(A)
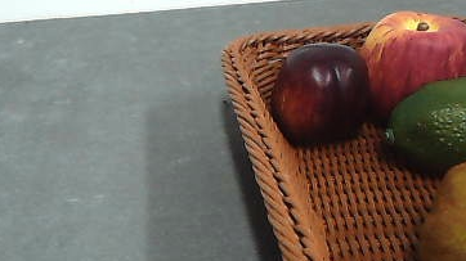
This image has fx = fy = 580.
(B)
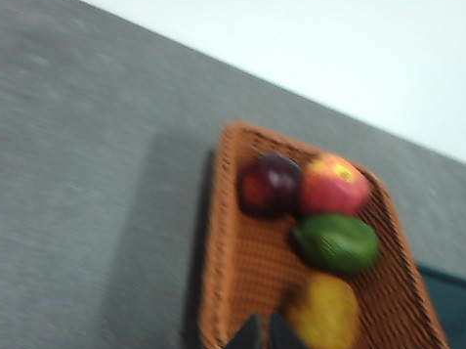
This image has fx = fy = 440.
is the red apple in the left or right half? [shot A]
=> right
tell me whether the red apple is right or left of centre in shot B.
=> right
